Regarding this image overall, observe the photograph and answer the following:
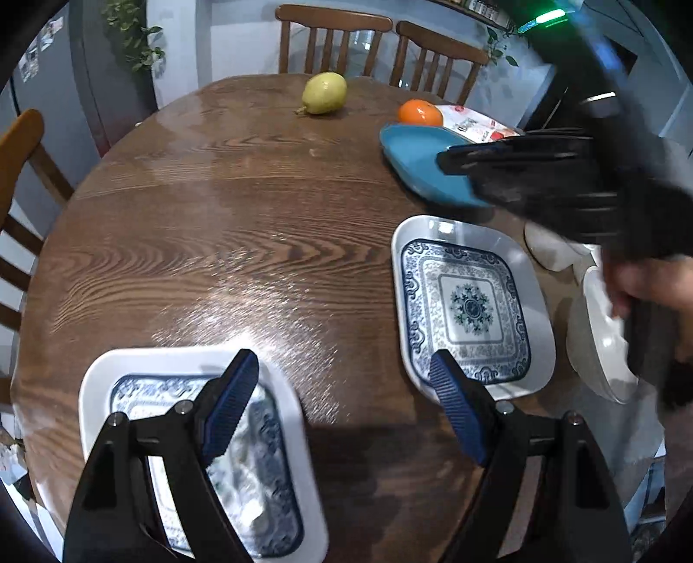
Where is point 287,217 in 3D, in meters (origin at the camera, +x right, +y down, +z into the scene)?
(-0.049, -0.053, 0.205)

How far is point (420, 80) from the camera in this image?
86.5 cm

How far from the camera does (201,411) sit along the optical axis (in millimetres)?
70

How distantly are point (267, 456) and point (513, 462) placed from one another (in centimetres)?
12.3

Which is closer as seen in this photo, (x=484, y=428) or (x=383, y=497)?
(x=484, y=428)

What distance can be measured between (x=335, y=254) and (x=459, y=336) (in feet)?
0.363

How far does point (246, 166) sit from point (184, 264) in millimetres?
117

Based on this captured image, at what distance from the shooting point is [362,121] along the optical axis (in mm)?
306

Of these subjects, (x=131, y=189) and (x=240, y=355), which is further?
(x=131, y=189)

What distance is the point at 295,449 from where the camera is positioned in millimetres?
107

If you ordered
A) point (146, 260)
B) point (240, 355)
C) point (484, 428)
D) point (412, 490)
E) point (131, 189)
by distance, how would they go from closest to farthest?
point (484, 428), point (240, 355), point (412, 490), point (146, 260), point (131, 189)

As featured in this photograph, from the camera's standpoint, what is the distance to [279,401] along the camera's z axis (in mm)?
117

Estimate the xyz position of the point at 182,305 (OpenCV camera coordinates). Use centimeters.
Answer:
(-11.2, 1.5, 15.5)

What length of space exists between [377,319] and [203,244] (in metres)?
0.141

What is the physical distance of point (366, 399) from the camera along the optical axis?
0.151 m

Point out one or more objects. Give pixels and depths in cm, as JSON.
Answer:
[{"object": "small blue-and-white patterned plate", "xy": [469, 305], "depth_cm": 19.3}, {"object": "pear", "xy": [325, 93], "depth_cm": 26.1}, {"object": "larger patterned plate", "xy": [249, 476], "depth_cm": 11.1}, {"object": "round wooden table", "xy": [225, 208], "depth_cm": 19.9}]

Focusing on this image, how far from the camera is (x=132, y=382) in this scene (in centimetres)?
11.5

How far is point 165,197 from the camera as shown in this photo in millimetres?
193
